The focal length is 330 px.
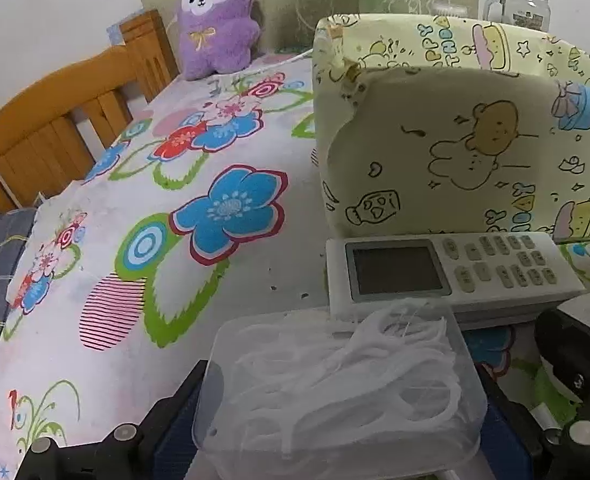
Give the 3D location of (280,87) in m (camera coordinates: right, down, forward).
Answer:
(-0.021, -0.182, 0.367)

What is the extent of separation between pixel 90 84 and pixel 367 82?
2.240 feet

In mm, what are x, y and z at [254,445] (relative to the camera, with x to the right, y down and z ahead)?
(-12, 54, 76)

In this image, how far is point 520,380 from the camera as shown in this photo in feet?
0.356

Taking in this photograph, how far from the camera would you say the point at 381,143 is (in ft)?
0.384

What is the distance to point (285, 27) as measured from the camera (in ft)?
1.630

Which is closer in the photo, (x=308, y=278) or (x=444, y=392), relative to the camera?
(x=444, y=392)

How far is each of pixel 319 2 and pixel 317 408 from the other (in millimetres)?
591

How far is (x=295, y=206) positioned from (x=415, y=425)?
15.7 centimetres

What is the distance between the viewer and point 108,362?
15.8 cm

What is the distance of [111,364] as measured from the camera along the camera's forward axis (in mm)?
157

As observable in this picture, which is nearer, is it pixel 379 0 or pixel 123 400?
pixel 123 400

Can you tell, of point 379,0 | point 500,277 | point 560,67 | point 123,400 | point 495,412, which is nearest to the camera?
point 495,412

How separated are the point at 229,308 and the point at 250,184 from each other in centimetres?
10.3

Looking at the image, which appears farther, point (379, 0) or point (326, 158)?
point (379, 0)

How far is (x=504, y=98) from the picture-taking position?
0.094 metres

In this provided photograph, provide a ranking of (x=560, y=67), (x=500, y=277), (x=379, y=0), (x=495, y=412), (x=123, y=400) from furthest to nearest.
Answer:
(x=379, y=0), (x=560, y=67), (x=123, y=400), (x=500, y=277), (x=495, y=412)

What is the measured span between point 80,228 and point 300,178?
20.4 cm

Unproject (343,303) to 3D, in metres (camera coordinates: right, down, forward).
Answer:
(0.018, 0.024, 0.122)

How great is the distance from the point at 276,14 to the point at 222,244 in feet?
1.593

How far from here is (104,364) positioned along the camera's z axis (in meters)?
0.158

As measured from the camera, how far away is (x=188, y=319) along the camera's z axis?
16.8 cm

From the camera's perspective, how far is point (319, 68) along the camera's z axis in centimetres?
10.7
